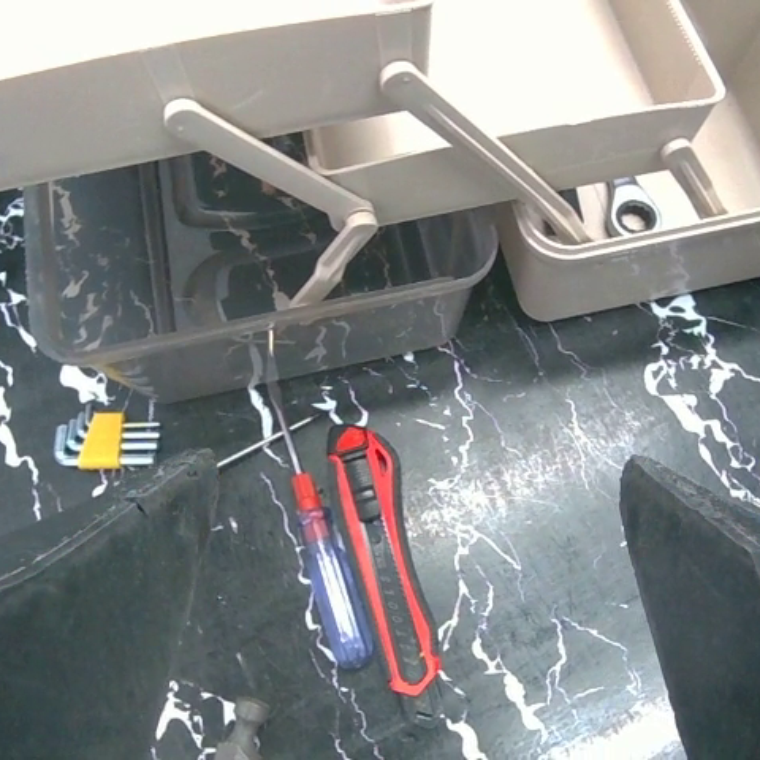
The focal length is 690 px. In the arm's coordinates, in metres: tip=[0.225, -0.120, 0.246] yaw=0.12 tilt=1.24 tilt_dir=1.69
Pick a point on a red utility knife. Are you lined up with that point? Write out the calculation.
Red utility knife: at (366, 466)
Going straight down, the gripper lands at: (418, 574)
Gap right in the image ≈ -0.029 m
Gap up in the image ≈ 0.056 m
Image right, in the arm's axes = (cos(yaw), sin(yaw)) = (cos(0.12), sin(0.12)) = (0.993, 0.120)
Image up, in the arm's axes = (-sin(yaw), cos(yaw)) = (-0.120, 0.993)
Move = gap right · image right + gap up · image up = -0.029 · (0.993, 0.120) + 0.056 · (-0.120, 0.993) = (-0.036, 0.052) m
Goal = tip + move = (0.225, -0.120) + (-0.036, 0.052) = (0.189, -0.068) m
Distance to move = √((-0.036)² + 0.052²) = 0.063 m
Lined up (within 0.02 m)? 0.063 ≥ 0.02, so no
